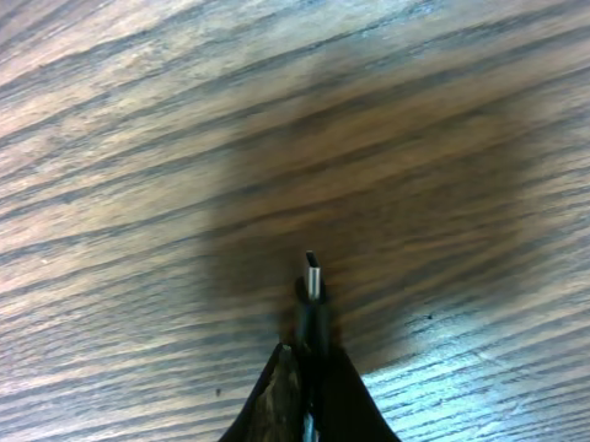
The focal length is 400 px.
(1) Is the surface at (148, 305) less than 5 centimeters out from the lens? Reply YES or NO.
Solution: NO
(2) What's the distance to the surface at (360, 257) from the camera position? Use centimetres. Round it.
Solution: approximately 9 centimeters
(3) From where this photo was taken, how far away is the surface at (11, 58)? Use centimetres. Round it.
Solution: approximately 9 centimeters
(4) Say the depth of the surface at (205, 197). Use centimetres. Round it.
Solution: approximately 9 centimeters
